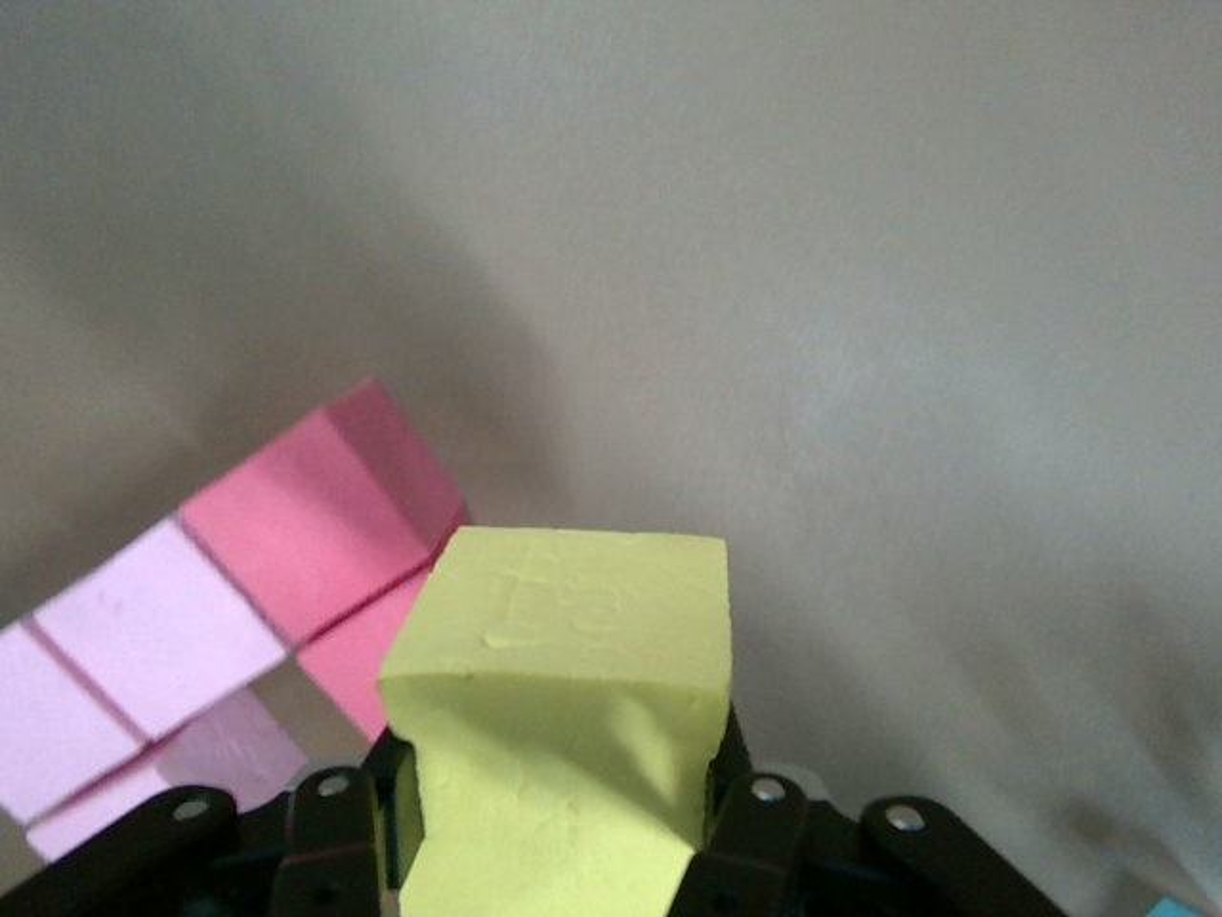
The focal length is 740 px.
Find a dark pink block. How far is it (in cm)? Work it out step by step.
Position in the image: (340, 507)
Endpoints: (236, 582), (426, 447)
Span in pixels = sqrt((426 - 236)^2 + (582 - 447)^2) = 233 px
Physical span ≈ 8.1 cm
Depth = focal length * physical span / span in pixels = 740 * 8.1 / 233 = 25.7 cm
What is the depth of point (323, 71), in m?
0.254
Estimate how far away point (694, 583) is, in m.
0.154
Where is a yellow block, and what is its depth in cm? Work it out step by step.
Position in the image: (554, 679)
Endpoints: (390, 722), (724, 722)
Span in pixels = 724 - 390 = 334 px
Physical span ≈ 5.8 cm
Depth = focal length * physical span / span in pixels = 740 * 5.8 / 334 = 12.9 cm
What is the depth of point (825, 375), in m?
0.290
